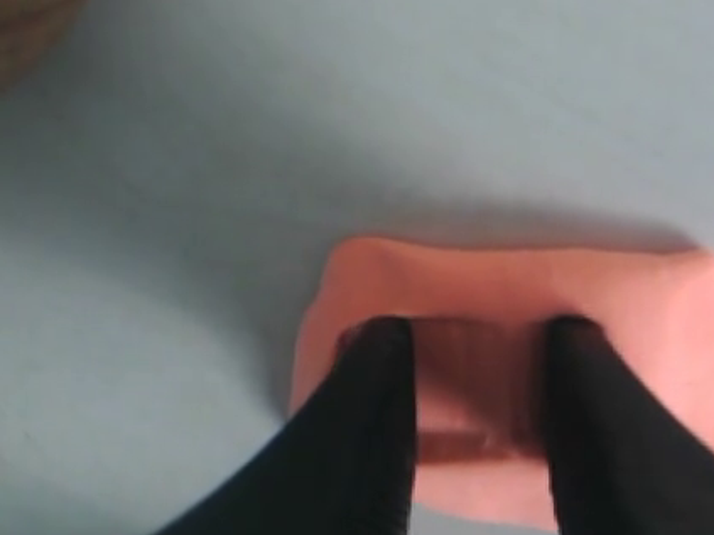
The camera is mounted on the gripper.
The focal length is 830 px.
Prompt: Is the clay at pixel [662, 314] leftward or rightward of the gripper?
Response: Right.

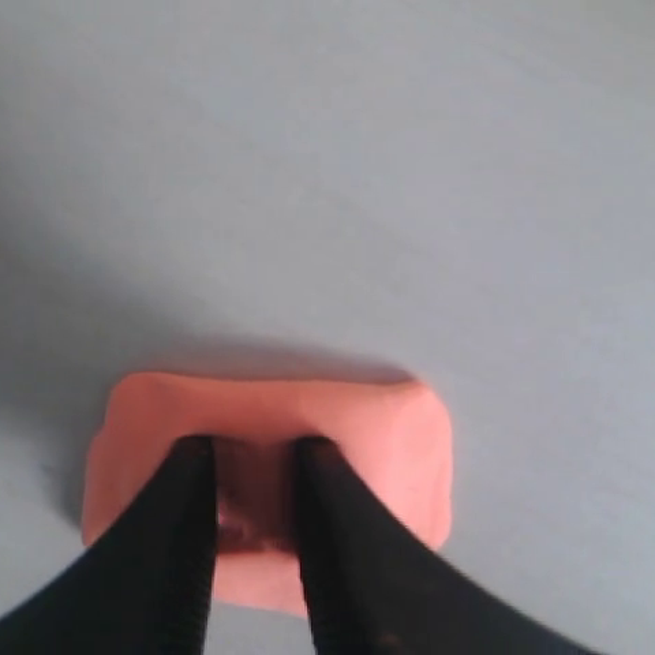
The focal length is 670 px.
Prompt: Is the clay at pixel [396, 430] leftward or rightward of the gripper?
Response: Right.

